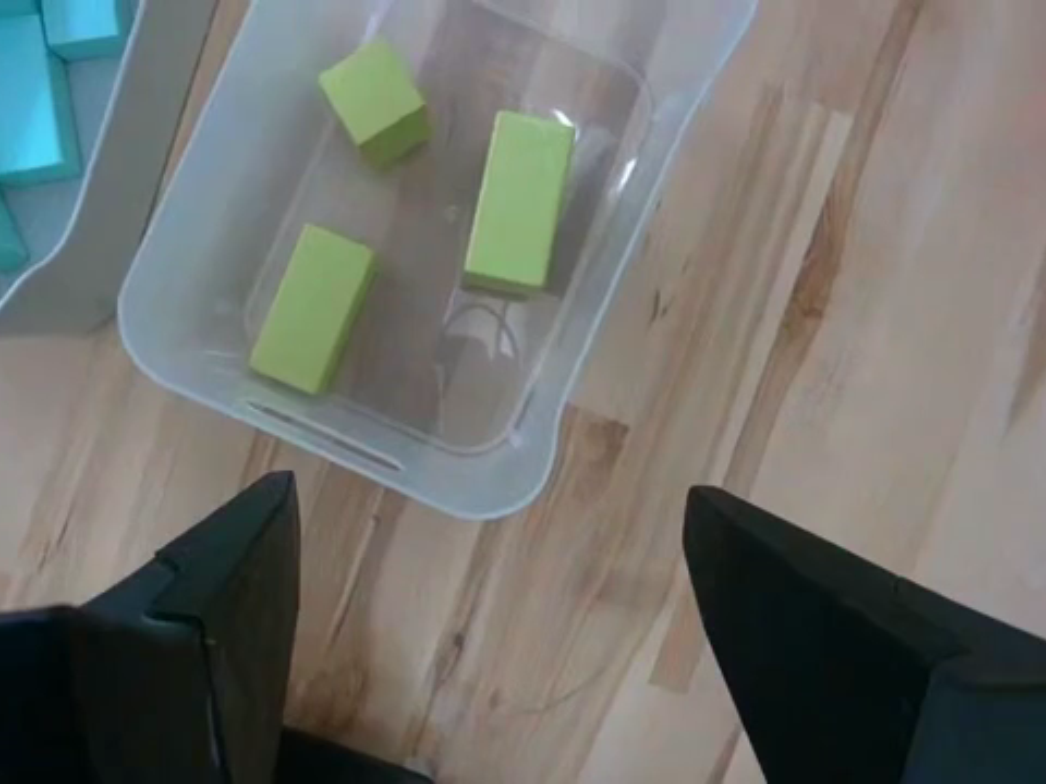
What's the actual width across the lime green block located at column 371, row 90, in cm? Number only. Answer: 2.9
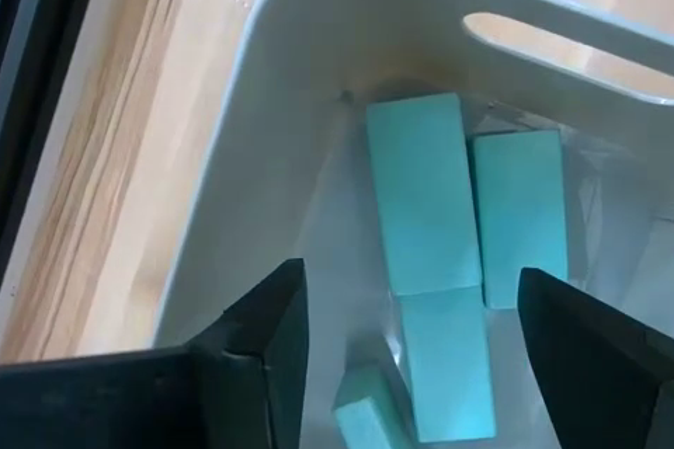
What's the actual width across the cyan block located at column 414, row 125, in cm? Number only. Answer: 2.9
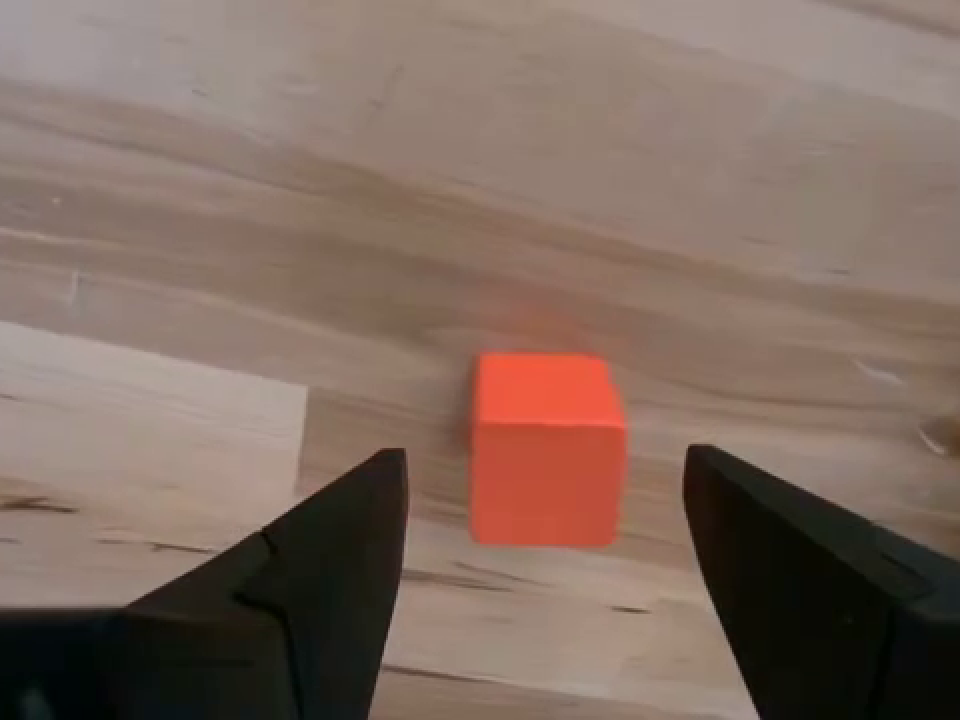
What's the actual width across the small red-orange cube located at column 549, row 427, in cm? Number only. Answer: 2.9
